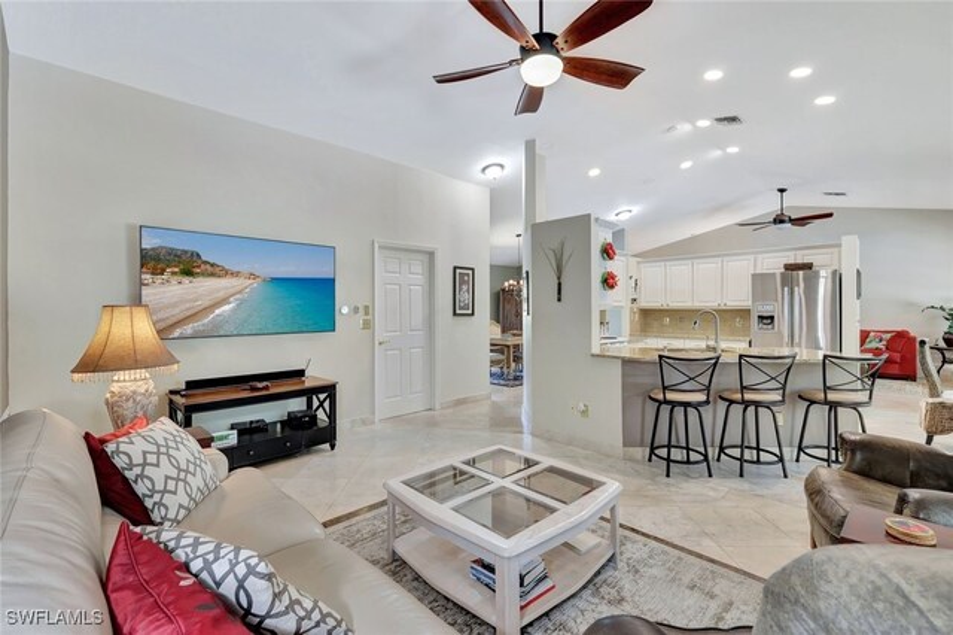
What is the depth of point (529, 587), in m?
1.724
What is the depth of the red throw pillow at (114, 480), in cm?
144.3
